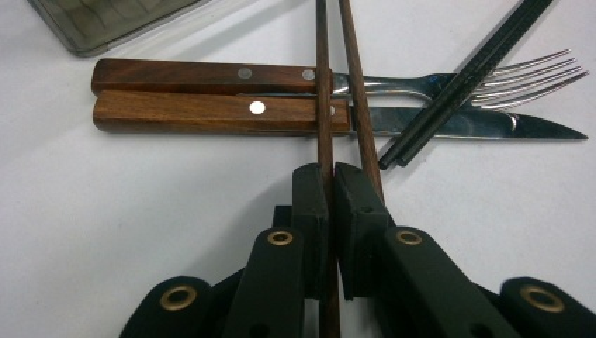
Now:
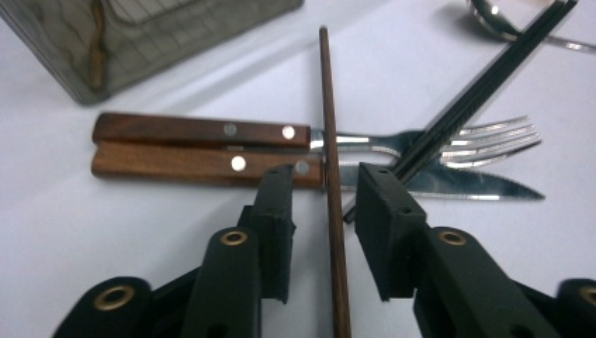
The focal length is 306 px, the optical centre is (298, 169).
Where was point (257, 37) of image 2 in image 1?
out of view
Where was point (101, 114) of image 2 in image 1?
[100, 60]
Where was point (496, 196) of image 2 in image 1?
[535, 137]
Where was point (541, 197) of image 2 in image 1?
[584, 138]
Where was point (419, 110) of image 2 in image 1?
[446, 53]
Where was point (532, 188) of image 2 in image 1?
[572, 128]
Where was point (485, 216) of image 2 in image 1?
[525, 158]
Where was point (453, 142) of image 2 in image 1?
[486, 84]
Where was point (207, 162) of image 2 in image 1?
[222, 107]
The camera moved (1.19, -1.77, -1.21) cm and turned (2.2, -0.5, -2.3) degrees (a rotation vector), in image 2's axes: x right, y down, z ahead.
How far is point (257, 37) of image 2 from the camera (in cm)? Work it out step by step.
Same point in image 1: out of view, so can't triangulate
Estimated depth ≈ 18.7 cm
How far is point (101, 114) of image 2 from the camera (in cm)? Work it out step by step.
Same point in image 1: (100, 60)
Lens distortion: small
With the camera's turn undone = (100, 60) rotated by (-2.2, 0.5, 2.3) degrees = (111, 66)
Shift in y = 66 - 114 = -48 px
Pixels from centre = 66 - 169 = -103 px
Depth = (focal length · move down - pixels from centre · move ahead) / shift = (306 · (-1.77) - (-103) · (-1.21)) / (-48) = (-541.62 - 124.63) / (-48) = -666.25 / (-48) = 13.9 cm
